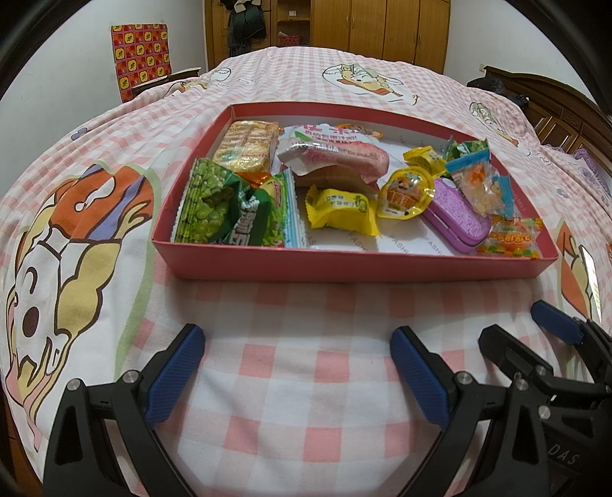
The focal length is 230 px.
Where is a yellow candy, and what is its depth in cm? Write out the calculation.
Location: (330, 207)
Opposite edges: (305, 205), (375, 214)
Apparent span = √((375 − 305)² + (214 − 205)²) = 71 px
True span ≈ 4.2 cm
Distance from the camera = focal length × true span ÷ apparent span = 230 × 4.2 ÷ 71 = 13.6 cm
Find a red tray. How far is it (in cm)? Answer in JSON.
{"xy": [190, 261], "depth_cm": 9.9}
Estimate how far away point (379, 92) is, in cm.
45.9
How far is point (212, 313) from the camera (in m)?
0.105
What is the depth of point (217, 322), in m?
0.103
